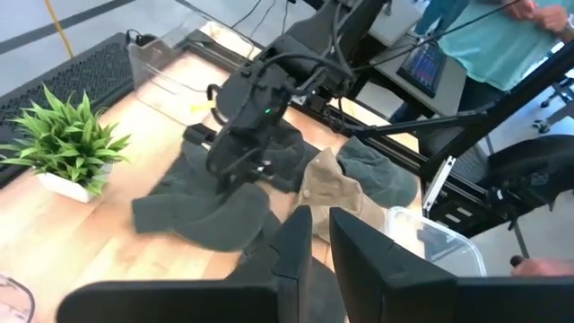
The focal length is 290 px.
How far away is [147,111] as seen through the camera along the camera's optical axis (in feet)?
1.875

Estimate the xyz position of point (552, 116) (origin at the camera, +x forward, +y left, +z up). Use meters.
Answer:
(3.452, -3.169, 0.582)

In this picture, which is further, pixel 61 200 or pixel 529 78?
pixel 529 78

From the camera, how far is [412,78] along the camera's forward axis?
100.5 cm

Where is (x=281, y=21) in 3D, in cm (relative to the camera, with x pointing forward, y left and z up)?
(293.2, 8.2, 144.6)

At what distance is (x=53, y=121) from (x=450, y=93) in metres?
1.184

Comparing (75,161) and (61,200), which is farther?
(61,200)

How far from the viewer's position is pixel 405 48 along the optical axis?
1.094m

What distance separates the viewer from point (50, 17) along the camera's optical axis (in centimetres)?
173.9

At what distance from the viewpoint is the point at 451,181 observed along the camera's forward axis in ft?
2.743

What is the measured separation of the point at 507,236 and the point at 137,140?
267.7 cm

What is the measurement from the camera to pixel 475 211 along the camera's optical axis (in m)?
0.827

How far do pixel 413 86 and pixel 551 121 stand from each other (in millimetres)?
3638

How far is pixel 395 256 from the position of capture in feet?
0.218

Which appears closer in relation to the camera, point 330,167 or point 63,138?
point 63,138

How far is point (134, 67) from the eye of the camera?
51.7 centimetres

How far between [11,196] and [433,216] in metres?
0.963
